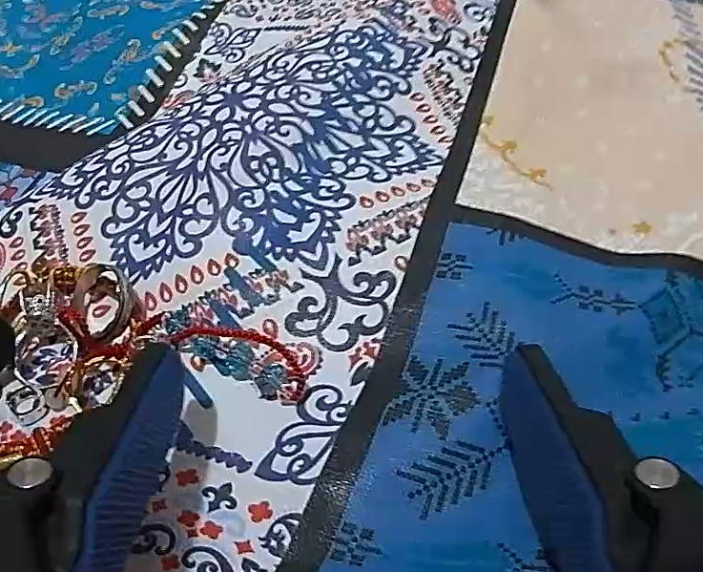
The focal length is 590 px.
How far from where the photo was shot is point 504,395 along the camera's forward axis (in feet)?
0.410

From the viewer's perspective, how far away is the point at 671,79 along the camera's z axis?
232 millimetres

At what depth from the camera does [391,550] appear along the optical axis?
10.5 centimetres

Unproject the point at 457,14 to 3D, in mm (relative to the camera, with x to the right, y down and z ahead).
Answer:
(45, -112, 225)

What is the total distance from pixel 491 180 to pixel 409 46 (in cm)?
6.8

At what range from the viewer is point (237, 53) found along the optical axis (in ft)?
0.938

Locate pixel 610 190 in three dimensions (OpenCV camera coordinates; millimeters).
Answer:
(85, -29, 179)

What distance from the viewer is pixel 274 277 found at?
0.156 meters

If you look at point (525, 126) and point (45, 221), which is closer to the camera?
point (45, 221)

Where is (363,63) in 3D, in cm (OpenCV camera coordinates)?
(0.5, -8.0, 20.2)

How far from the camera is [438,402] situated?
13.2 centimetres

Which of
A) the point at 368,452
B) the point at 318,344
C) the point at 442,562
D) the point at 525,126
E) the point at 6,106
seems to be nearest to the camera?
the point at 442,562

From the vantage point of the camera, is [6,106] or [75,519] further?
[6,106]

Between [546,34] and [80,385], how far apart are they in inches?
8.84

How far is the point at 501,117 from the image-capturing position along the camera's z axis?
0.660 ft

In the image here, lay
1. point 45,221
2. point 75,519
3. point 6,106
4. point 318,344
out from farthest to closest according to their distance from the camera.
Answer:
point 6,106, point 45,221, point 318,344, point 75,519

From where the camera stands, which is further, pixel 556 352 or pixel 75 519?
pixel 556 352

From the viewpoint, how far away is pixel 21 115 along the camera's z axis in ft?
0.923

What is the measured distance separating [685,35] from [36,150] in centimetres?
34.4

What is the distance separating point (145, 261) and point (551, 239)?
117 mm

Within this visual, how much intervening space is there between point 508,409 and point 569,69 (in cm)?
16.7

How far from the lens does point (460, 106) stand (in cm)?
20.4

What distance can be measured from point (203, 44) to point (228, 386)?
21.9 centimetres
